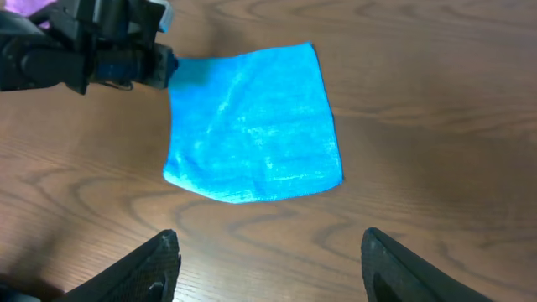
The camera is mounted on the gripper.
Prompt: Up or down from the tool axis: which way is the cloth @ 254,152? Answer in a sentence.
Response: In the gripper frame, the vertical direction toward the cloth @ 254,152 is down.

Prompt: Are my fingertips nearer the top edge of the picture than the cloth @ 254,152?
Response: No.

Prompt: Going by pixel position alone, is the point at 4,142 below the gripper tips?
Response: No.

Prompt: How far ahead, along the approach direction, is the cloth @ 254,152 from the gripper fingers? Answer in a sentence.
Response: Projected onto the approach axis, the distance from the fingertips to the cloth @ 254,152 comes to 0.356 m.

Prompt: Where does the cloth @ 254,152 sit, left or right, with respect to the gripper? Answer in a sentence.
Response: With the gripper as reference, the cloth @ 254,152 sits to the left.

